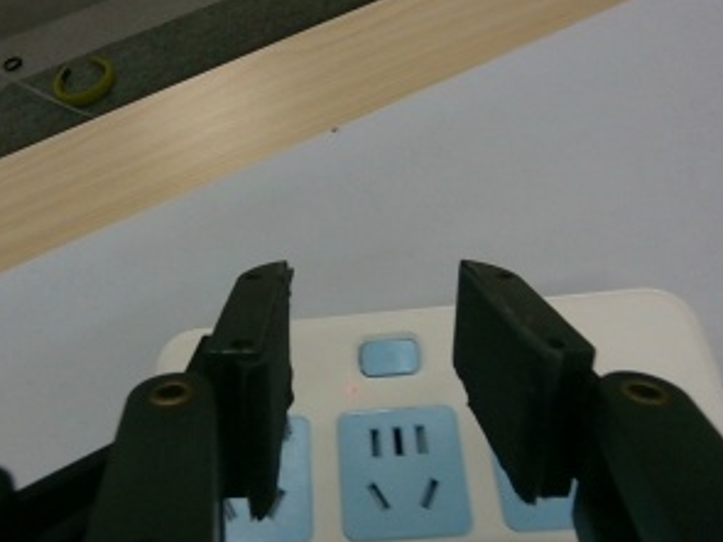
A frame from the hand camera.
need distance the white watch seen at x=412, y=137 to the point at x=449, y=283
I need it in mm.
Can't see any white watch.

